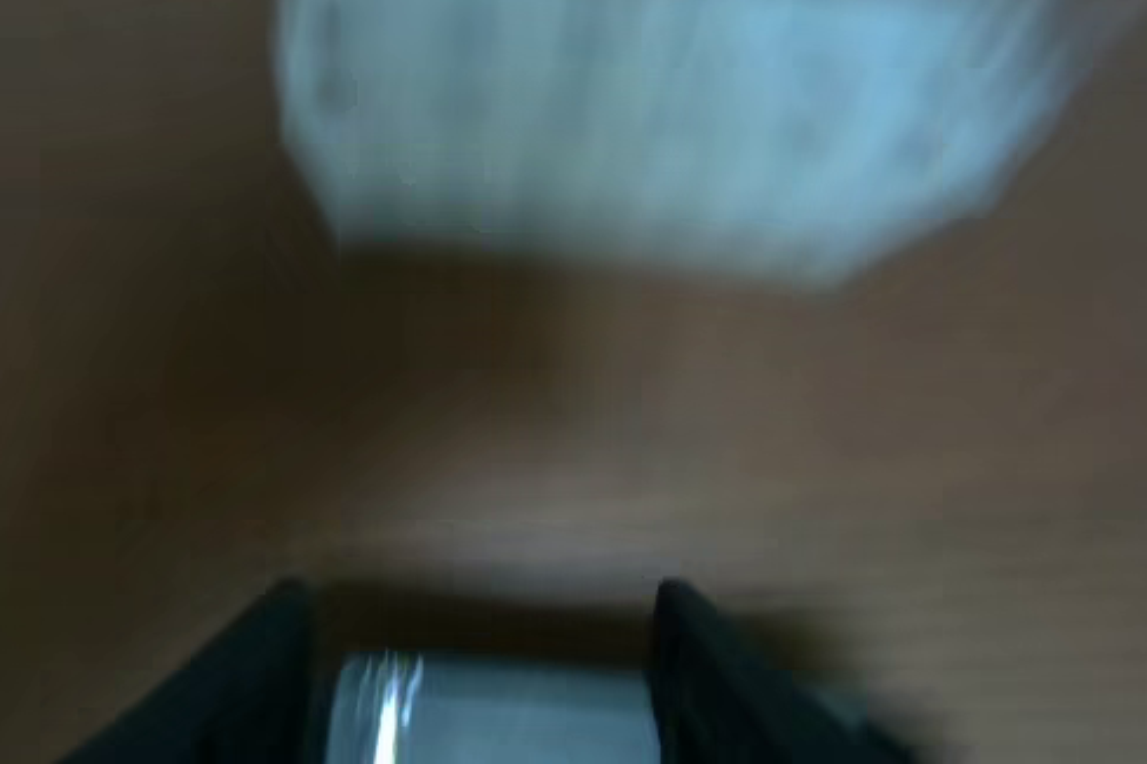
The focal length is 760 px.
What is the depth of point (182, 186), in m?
0.252
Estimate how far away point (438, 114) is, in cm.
23.4
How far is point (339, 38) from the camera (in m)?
0.209
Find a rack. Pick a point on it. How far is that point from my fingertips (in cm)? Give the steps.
Where the fingertips would meet: at (478, 623), depth ≈ 9.7 cm
Rack: at (682, 92), depth ≈ 21.6 cm
Forward = object depth - fingertip depth = 21.6 - 9.7 = 11.9 cm
Right of the fingertips ≈ 5.8 cm
Down from the fingertips ≈ -10.7 cm
Distance = √(forward² + right² + down²) = √(11.9² + 5.8² + (-10.7)²) = 17.0 cm
